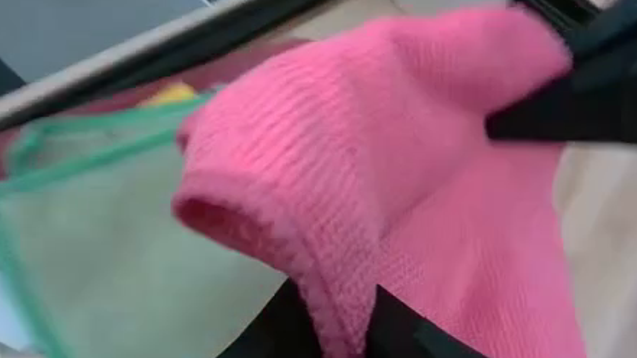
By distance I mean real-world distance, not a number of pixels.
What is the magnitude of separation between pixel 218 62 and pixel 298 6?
0.091 meters

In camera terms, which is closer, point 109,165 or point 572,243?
point 109,165

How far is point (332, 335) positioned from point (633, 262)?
0.354 metres

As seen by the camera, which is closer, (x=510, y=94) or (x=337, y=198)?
(x=337, y=198)

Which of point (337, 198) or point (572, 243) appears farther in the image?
point (572, 243)

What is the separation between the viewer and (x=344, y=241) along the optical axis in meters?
0.089

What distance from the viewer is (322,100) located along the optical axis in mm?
97

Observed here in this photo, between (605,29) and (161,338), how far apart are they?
0.166 metres

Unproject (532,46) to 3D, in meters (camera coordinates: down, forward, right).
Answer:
(-0.038, 0.142, 0.061)

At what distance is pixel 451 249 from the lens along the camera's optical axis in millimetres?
142

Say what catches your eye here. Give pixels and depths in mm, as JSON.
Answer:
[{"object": "stacked green towel", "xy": [123, 270], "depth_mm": 154}]

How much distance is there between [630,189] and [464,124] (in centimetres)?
31.6

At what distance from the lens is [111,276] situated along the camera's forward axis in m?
0.151

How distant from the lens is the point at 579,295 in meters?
0.318

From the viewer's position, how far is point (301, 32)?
0.368m

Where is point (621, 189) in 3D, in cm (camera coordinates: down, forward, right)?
(0.9, 38.6, 23.7)

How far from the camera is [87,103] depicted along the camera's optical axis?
26.3 cm

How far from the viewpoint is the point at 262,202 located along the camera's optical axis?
3.18 inches
